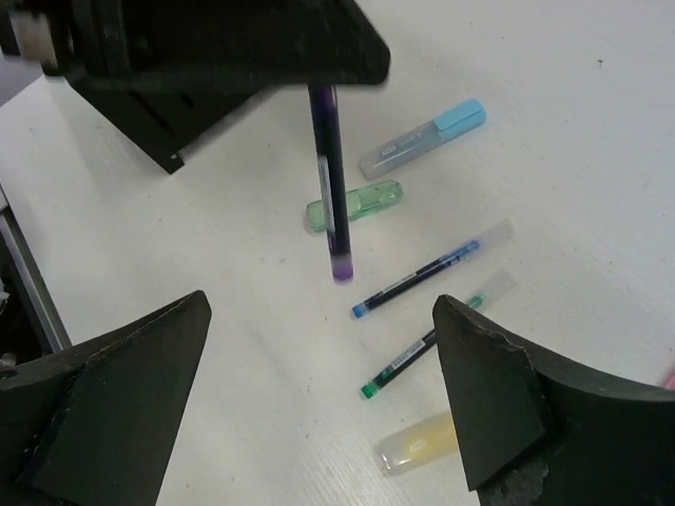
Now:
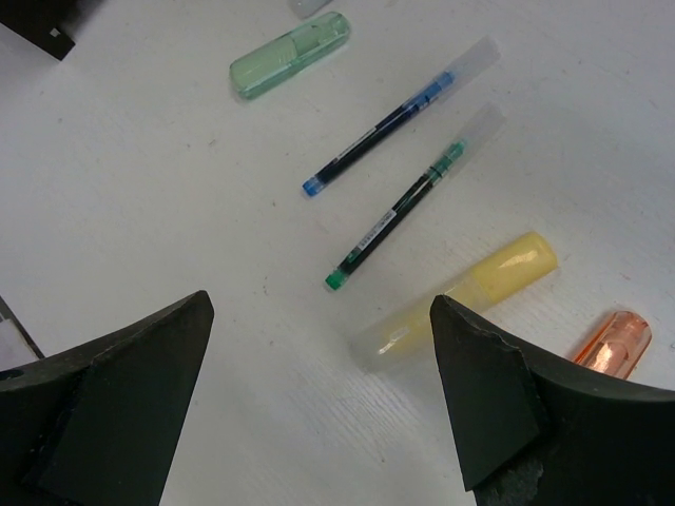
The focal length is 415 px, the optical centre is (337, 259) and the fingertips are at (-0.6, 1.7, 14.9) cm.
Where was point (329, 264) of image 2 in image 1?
[366, 376]
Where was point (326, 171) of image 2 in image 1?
[372, 300]
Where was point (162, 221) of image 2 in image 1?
[231, 317]
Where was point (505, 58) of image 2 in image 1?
[520, 236]
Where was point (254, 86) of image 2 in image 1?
[324, 224]
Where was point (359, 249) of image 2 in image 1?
[392, 367]
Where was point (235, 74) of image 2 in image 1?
[310, 212]
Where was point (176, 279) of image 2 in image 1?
[234, 367]
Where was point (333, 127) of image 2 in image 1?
[382, 265]
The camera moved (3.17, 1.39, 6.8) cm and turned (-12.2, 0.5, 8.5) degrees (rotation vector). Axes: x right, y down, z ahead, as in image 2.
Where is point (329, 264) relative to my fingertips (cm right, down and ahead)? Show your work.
Match in image 1: (366, 376)
Lens distortion: small
Without the rotation = (366, 376) rotated by (12.2, -0.5, -8.5) degrees = (371, 280)
Disparity in x = 371 - 329 = 42 px
Pixels from centre = 371 - 337 = 34 px
Depth = (focal length * move right - pixels from centre * move ahead) / disparity = (415 * 3.17 - 34 * 6.8) / 42 = (1315.55 - 231.2) / 42 = 1084.35 / 42 = 25.8 cm
Right of the camera = (x - centre x) * depth / focal length = (329 - 337) * 25.8 / 415 = -0.5 cm
Down from the camera = (y - centre y) * depth / focal length = (264 - 259) * 25.8 / 415 = 0.3 cm
Offset = (right, down, depth) - fingertips = (-0.5, 0.3, 25.8) - (-0.6, 1.7, 14.9) = (0.1, -1.4, 10.9) cm
Would the fingertips close on that exact spot? no
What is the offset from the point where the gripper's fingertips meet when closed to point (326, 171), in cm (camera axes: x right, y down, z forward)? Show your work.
Match in image 1: (372, 300)
Lens distortion: small
Without the rotation = (372, 300) rotated by (12.2, -0.5, -8.5) degrees = (368, 206)
Disparity in x = 368 - 326 = 42 px
Pixels from centre = 368 - 337 = 31 px
Depth = (focal length * move right - pixels from centre * move ahead) / disparity = (415 * 3.17 - 31 * 6.8) / 42 = (1315.55 - 210.8) / 42 = 1104.75 / 42 = 26.3 cm
Right of the camera = (x - centre x) * depth / focal length = (326 - 337) * 26.3 / 415 = -0.7 cm
Down from the camera = (y - centre y) * depth / focal length = (171 - 259) * 26.3 / 415 = -5.6 cm
Offset = (right, down, depth) - fingertips = (-0.7, -5.6, 26.3) - (-0.6, 1.7, 14.9) = (-0.1, -7.3, 11.4) cm
Would the fingertips close on that exact spot? no
